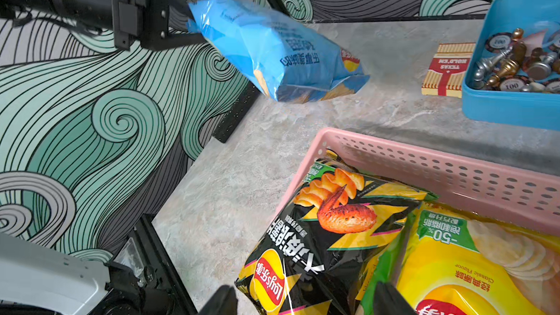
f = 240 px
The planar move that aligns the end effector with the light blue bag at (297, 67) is 0 cm left and 6 cm up.
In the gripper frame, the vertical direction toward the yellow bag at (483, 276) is down.
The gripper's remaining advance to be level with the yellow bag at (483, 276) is 9 cm.
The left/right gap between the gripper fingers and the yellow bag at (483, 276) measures 17 cm right.
